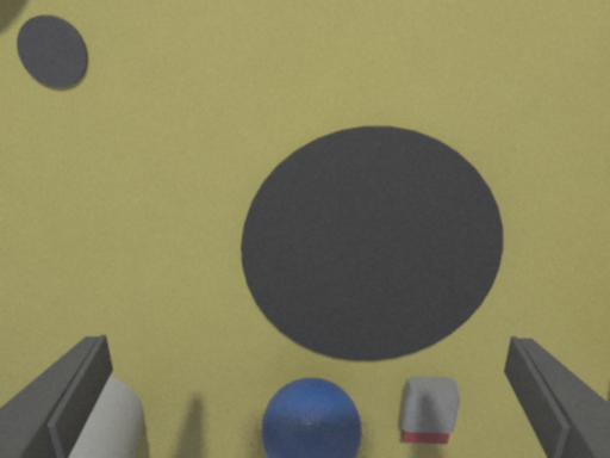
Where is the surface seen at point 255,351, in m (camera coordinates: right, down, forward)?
(-0.022, 0.054, 0.228)

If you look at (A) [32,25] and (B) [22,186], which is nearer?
(A) [32,25]

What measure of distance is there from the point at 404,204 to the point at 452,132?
0.101ft

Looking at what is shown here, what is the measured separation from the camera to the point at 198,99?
18.1 cm

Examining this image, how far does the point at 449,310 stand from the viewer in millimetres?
213

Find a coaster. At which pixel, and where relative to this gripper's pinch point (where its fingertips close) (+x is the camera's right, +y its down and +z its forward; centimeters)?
(372,243), offset (2.6, -2.1, 9.0)

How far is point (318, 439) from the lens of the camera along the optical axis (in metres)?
0.198

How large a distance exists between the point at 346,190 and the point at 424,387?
0.321 ft

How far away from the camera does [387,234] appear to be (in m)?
0.198

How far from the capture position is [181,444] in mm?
254

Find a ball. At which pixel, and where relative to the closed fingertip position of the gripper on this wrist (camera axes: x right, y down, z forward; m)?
[311, 421], offset (0.002, 0.048, 0.090)

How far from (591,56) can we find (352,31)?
8.1 cm

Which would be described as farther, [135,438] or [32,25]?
[135,438]

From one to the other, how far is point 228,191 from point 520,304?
129 mm

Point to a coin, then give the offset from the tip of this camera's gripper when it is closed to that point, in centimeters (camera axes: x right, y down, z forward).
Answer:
(51,50), offset (-8.6, -8.6, 6.4)

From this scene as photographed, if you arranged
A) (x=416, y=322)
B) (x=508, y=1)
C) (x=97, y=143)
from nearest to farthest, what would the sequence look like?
(x=508, y=1) < (x=97, y=143) < (x=416, y=322)

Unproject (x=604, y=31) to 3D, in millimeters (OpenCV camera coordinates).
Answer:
(99, -65, 170)

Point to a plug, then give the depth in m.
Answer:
[429,409], 0.226 m

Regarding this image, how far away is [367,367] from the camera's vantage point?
0.758 ft

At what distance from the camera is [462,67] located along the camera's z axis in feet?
0.575

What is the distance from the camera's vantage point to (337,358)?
0.752 feet
